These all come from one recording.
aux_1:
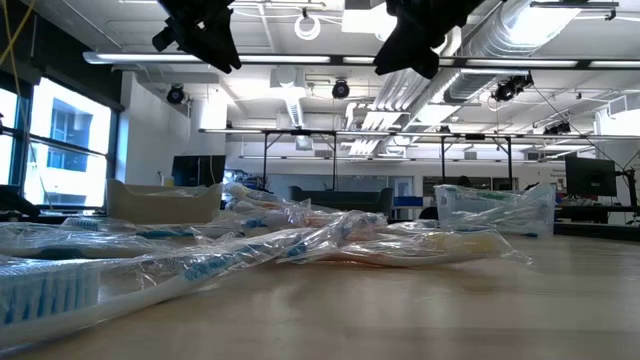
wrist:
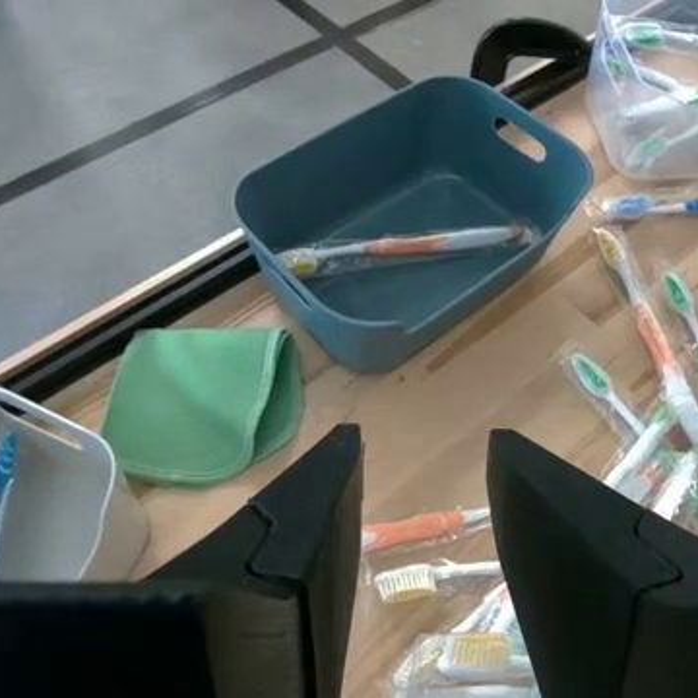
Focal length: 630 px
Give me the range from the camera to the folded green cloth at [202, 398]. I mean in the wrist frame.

37.1 cm.

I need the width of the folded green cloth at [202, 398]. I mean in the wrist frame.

11.5 cm.

